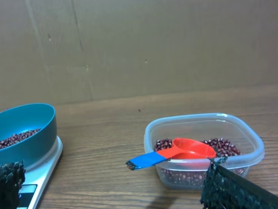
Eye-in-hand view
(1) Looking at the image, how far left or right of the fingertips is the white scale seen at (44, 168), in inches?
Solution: 5.2 in to the left
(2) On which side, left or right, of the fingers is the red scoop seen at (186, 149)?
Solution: right
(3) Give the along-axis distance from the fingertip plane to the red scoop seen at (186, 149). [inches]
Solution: 6.1 in
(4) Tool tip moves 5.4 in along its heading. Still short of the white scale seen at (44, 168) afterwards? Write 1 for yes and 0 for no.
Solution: 1
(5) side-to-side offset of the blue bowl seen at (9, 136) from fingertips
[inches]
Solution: 9.3 in to the left
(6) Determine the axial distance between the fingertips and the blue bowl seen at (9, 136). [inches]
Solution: 10.7 in
